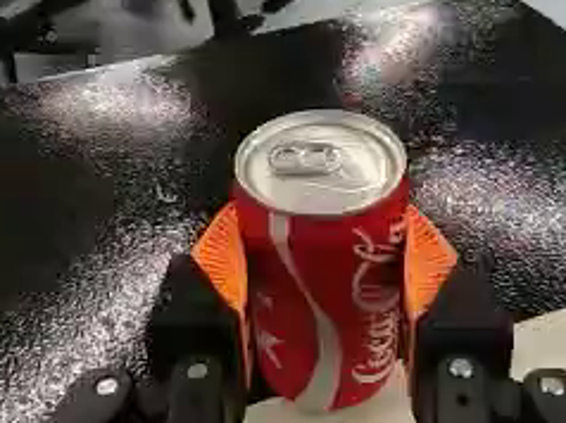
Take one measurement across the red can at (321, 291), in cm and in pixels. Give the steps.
Real span ≈ 11.2 cm
Opposite edges: (321, 110), (321, 409)
Apparent span = 409 − 110 = 299 px
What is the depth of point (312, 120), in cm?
19.8
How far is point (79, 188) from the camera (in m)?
0.359
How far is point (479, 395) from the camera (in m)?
0.122
